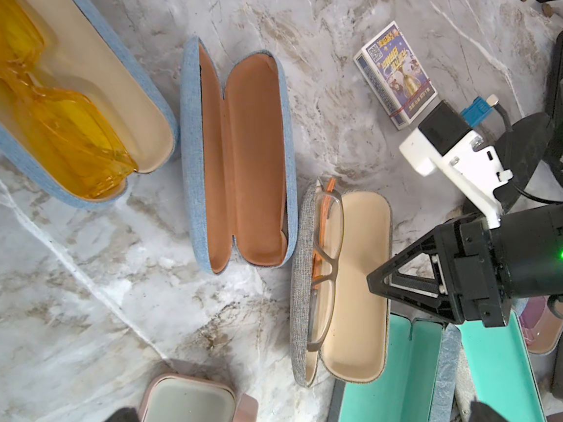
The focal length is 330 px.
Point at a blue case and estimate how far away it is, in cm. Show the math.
Location: (238, 156)
Opposite edges: (231, 71), (246, 260)
Apparent size = √((246 − 231)² + (260 − 71)²) = 190 px
True size ≈ 14.7 cm
Distance from the camera = focal length × true size ÷ apparent size = 330 × 14.7 ÷ 190 = 25.5 cm
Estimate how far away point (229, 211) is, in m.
0.27
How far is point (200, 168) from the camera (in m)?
0.22
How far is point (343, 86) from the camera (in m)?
0.34
